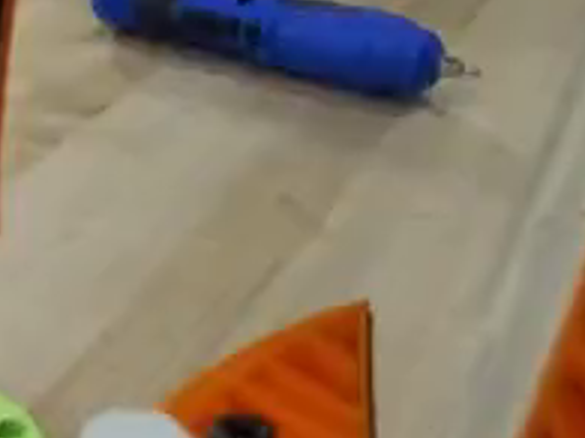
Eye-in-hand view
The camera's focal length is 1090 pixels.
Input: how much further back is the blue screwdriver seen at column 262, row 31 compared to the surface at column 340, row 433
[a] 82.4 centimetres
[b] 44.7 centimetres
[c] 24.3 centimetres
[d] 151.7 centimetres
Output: b
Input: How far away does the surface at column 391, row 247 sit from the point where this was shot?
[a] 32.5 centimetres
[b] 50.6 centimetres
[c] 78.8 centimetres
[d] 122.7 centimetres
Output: b
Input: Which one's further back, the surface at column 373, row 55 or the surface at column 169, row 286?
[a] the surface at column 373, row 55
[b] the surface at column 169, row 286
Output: a
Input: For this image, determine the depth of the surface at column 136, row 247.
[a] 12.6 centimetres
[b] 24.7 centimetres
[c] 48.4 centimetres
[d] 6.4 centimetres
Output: c
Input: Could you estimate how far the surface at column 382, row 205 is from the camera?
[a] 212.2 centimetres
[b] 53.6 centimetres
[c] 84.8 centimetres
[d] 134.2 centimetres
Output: b
